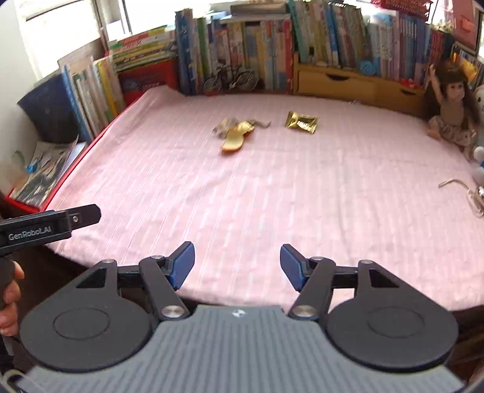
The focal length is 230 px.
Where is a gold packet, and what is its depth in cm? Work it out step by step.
Location: (302, 122)
Endpoints: (286, 118), (317, 126)
Apparent size = sqrt((317 - 286)^2 + (126 - 118)^2) = 32 px
Actual size: about 7.2 cm
Distance = focal length * actual size / apparent size = 230 * 7.2 / 32 = 51.8 cm
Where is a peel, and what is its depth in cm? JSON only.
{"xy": [234, 141], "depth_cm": 45.4}
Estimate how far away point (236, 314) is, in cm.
5.5
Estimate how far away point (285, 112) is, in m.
0.55
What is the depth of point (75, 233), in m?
0.34
